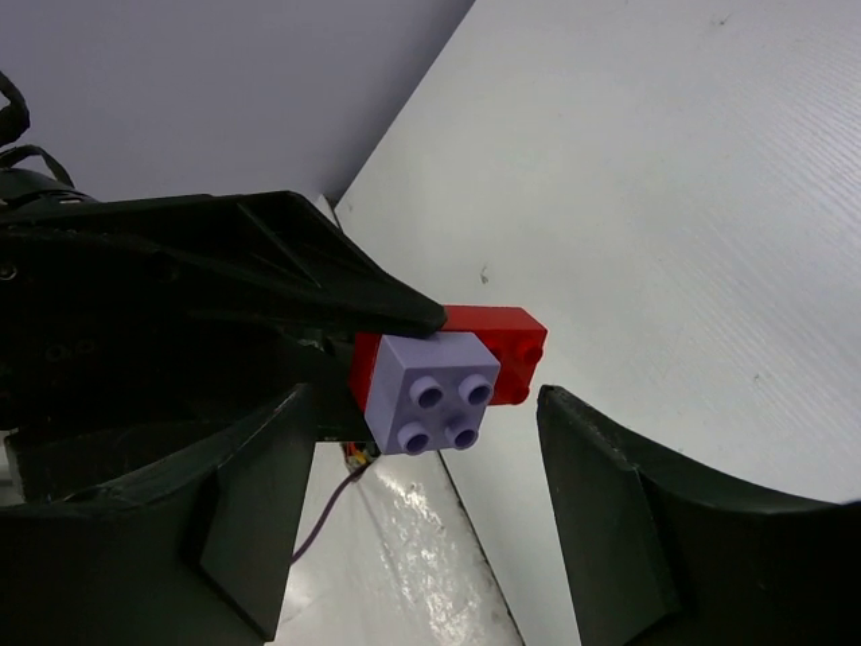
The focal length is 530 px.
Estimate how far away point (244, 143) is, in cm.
67.8
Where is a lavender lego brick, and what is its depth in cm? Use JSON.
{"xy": [432, 384], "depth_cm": 14.5}
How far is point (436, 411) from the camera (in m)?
0.153
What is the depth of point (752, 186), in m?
0.352
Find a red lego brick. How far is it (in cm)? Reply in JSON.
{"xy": [513, 335], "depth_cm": 18.0}
